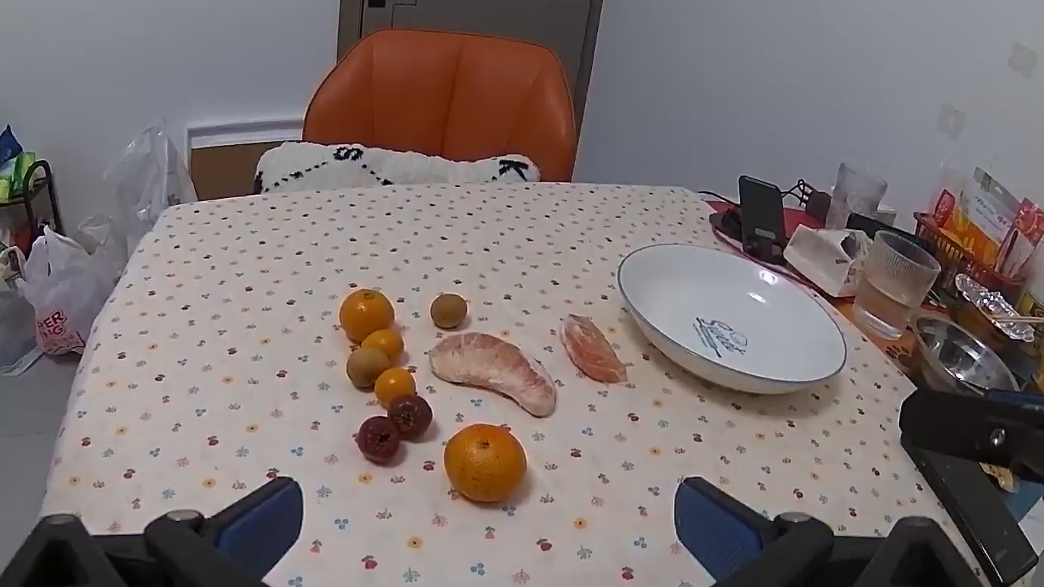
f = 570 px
- Which is the more distant of the long peeled pomelo wedge and the orange chair?
= orange chair
- Which is the more distant of the large orange and the empty white plate?
= empty white plate
- How wide should I open the fingers to get around the large orange (cm)? Number only.
= 4.4
- Before I go further, how long is the long peeled pomelo wedge (cm)? Number only.
= 8.7
